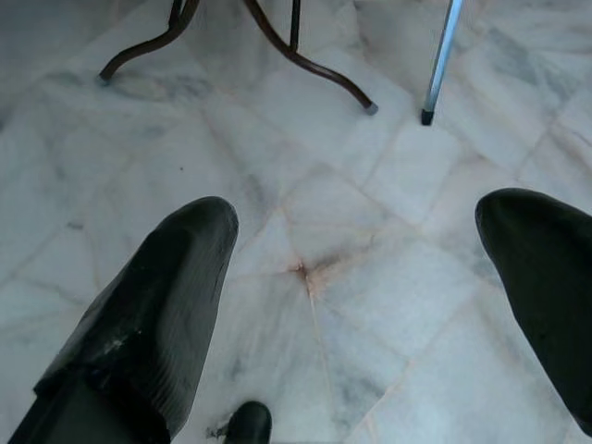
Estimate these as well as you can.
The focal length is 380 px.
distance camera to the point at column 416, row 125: 34 inches
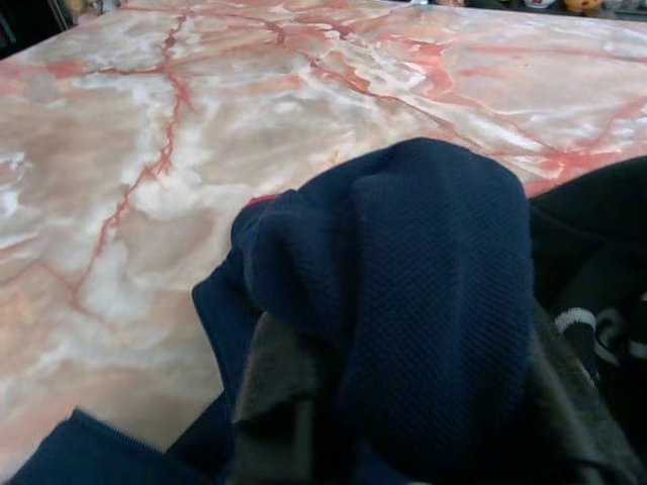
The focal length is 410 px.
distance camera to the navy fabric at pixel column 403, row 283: 2 inches
